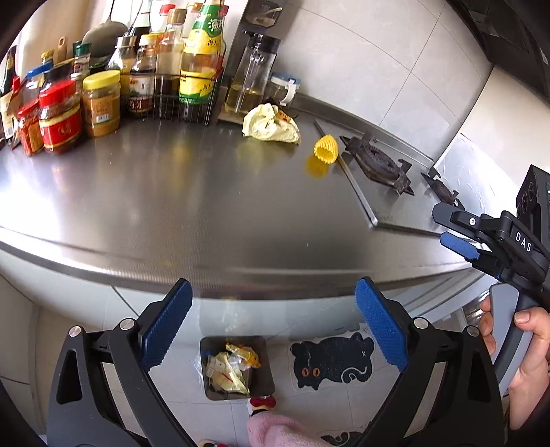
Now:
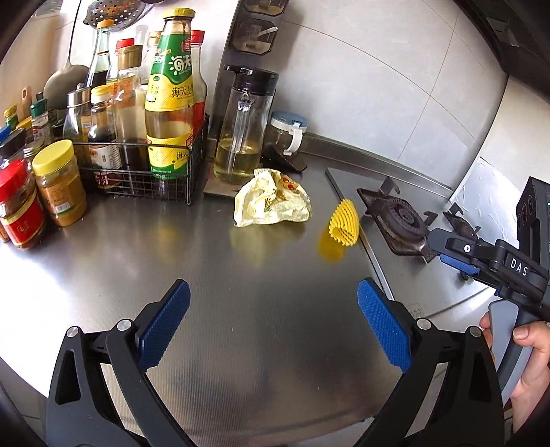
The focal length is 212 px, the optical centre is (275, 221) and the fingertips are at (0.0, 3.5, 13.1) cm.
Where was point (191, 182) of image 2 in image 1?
[210, 109]
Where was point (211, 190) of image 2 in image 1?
[224, 118]
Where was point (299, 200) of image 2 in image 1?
[291, 128]
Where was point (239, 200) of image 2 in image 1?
[246, 121]
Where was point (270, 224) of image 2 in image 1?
[268, 140]
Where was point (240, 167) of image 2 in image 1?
[245, 107]
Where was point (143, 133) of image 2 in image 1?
[178, 71]
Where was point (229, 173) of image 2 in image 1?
[237, 109]
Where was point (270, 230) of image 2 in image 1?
[268, 147]
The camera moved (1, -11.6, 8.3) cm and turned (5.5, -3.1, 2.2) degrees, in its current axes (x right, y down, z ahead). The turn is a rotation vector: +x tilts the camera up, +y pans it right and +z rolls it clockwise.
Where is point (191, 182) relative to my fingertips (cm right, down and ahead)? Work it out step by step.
In image 1: (210, 109)
Lens distortion: too large to triangulate
Depth by eye ~ 28.1 cm
Right of the camera ~ -11.9 cm
Down from the camera ~ -5.6 cm
From the fingertips = (right, down, depth) - fingertips = (-11.9, -5.6, 28.1) - (0.0, 3.5, 13.1) = (-11.9, -9.1, 15.0) cm
Between the fingers? no
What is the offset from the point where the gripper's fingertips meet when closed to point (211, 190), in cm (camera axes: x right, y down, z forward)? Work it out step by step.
In image 1: (224, 118)
Lens distortion: too large to triangulate
Depth by eye ~ 32.4 cm
Right of the camera ~ -10.1 cm
Down from the camera ~ -5.0 cm
From the fingertips = (right, down, depth) - fingertips = (-10.1, -5.0, 32.4) - (0.0, 3.5, 13.1) = (-10.1, -8.5, 19.3) cm
Between the fingers? no
